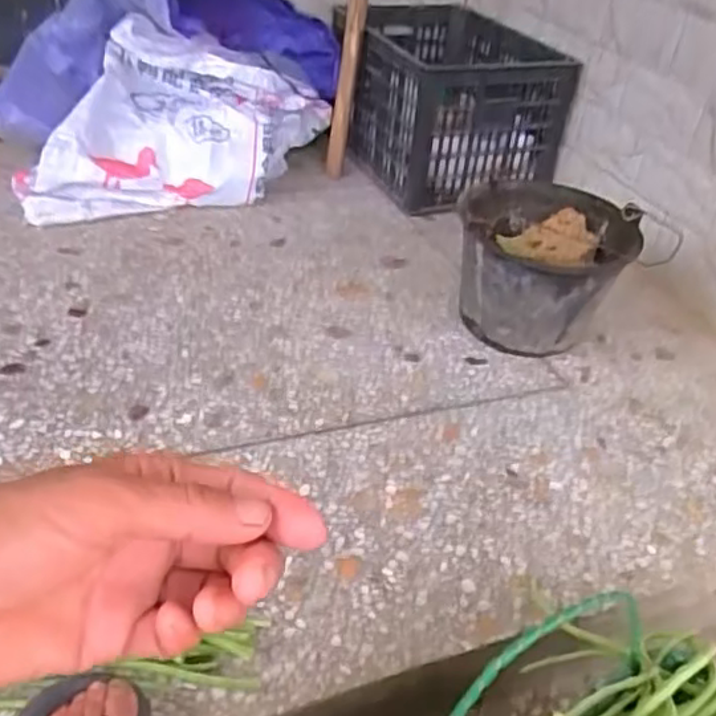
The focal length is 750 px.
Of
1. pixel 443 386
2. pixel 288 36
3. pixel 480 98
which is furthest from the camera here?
pixel 288 36

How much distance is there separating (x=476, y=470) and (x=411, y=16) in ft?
3.685

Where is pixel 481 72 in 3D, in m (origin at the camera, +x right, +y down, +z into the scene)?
(0.220, -0.508, 1.353)

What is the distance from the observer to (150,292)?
3.760 ft

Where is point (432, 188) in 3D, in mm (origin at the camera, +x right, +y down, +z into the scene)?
(145, -327, 1462)

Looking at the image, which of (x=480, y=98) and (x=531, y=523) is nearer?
(x=531, y=523)

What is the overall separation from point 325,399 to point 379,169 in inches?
28.41

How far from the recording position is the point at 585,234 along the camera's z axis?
1.169 meters

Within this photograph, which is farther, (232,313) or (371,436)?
(232,313)

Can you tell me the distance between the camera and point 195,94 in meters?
1.462

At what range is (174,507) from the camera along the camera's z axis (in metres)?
0.235

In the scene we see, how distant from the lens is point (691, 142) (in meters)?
1.223

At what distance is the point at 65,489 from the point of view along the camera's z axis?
22.4 centimetres

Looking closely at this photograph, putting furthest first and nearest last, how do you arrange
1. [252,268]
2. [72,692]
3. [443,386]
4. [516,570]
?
[252,268] → [443,386] → [516,570] → [72,692]

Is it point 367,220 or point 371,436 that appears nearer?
point 371,436

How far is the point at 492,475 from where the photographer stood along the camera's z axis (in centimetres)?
91.9

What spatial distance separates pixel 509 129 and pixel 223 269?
0.617 metres

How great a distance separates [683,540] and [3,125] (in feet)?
4.284

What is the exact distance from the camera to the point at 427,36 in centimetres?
168.3

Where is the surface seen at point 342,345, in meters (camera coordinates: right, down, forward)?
(-0.023, -0.018, 1.100)

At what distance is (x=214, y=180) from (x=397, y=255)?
1.199 ft

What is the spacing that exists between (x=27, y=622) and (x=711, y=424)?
100.0 centimetres

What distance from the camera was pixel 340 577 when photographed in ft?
2.549
